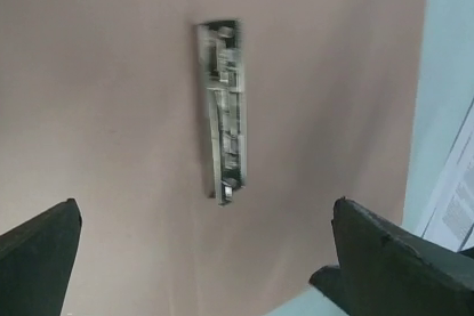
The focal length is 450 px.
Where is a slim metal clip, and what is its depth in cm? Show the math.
Pixel: (222, 114)
Endpoints: (218, 19), (228, 203)
Apparent size = sqrt((228 - 218)^2 + (203 - 19)^2) = 184 px
Physical size ≈ 10.5 cm
Depth = focal length * physical size / apparent size = 450 * 10.5 / 184 = 25.7 cm
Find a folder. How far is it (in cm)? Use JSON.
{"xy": [33, 50], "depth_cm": 17.9}
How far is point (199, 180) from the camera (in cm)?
25.1
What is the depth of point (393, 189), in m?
0.389
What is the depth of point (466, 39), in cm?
41.2
